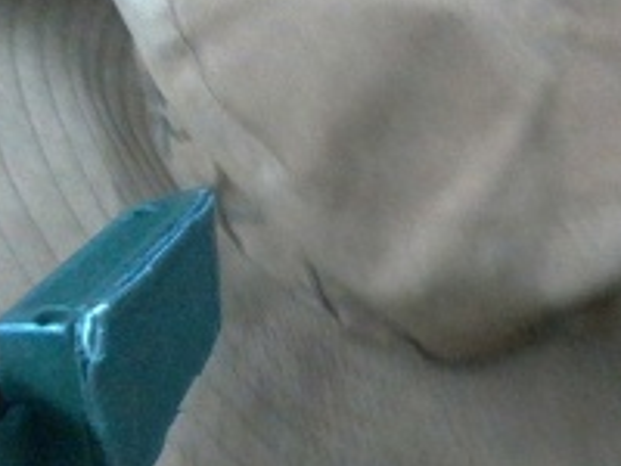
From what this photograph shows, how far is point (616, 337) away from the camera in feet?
0.542

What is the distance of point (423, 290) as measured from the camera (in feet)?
0.526

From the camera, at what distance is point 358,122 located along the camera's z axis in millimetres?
161

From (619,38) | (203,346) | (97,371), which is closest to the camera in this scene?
(97,371)

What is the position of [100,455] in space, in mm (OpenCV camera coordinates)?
(-21, 22, 73)

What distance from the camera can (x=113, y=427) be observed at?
7.3 centimetres

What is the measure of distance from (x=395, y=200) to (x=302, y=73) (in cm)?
3.8

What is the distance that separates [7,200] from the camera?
0.181 metres

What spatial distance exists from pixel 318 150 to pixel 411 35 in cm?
3.5

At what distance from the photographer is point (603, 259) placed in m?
0.151

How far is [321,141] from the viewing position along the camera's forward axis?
0.536ft

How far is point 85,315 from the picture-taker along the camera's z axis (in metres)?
0.069

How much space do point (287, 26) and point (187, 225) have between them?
90 millimetres

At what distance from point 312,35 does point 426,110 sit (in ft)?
0.107

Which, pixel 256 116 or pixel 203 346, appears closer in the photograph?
pixel 203 346

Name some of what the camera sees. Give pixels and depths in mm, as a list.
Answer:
- hat [454,107]: 157 mm

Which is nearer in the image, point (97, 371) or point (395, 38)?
point (97, 371)

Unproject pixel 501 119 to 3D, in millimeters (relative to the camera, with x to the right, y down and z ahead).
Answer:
(45, -27, 154)
